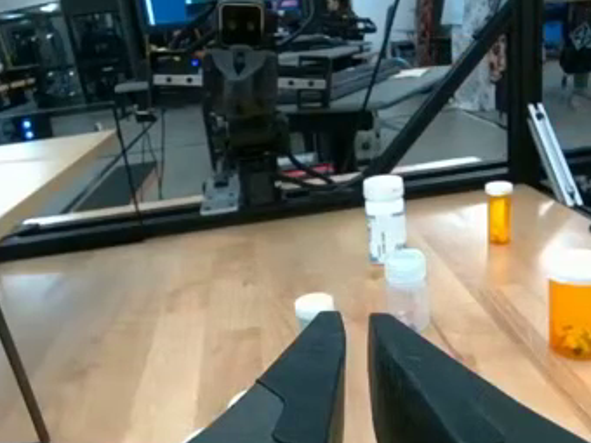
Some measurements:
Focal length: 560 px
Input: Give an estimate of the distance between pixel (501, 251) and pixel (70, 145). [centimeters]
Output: 47.4 centimetres or so.
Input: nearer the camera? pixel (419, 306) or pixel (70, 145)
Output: Pixel (419, 306) is nearer.
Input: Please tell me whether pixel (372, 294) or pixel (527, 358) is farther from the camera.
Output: Pixel (372, 294) is the farther one.
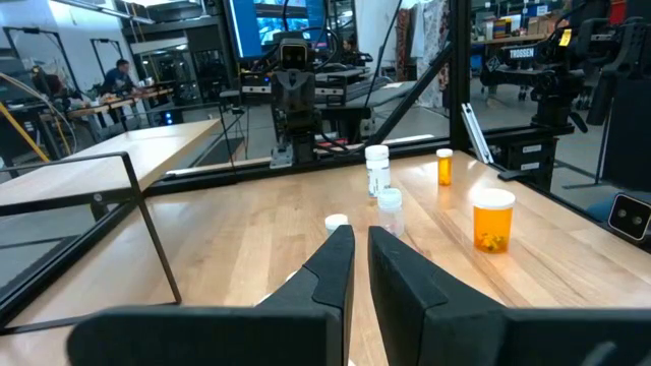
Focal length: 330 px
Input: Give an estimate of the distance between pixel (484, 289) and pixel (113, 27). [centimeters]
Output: 518.9 centimetres or so.
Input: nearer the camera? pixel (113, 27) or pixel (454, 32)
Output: Pixel (454, 32) is nearer.
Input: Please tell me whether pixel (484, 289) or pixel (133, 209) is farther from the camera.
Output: Pixel (133, 209) is the farther one.
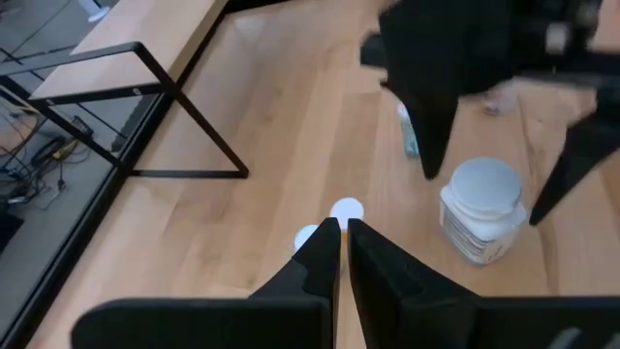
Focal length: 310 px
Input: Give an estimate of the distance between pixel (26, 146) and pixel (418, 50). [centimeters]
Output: 319.3 centimetres or so.
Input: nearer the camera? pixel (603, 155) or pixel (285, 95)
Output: Pixel (603, 155) is nearer.
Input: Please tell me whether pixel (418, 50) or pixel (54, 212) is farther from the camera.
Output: Pixel (54, 212) is the farther one.
